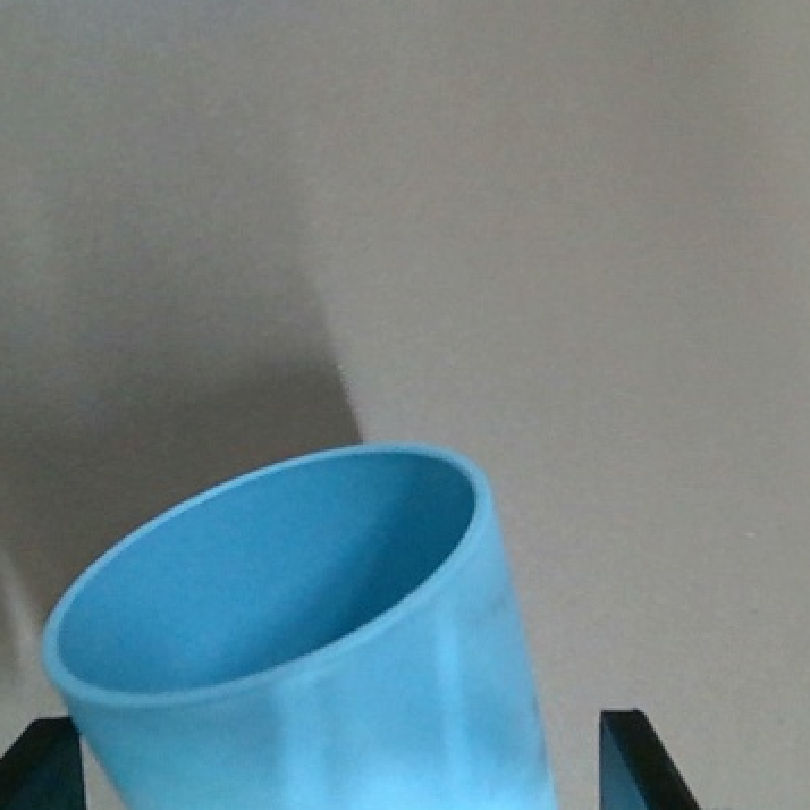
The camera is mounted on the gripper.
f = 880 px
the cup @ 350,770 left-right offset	0.3 centimeters to the right
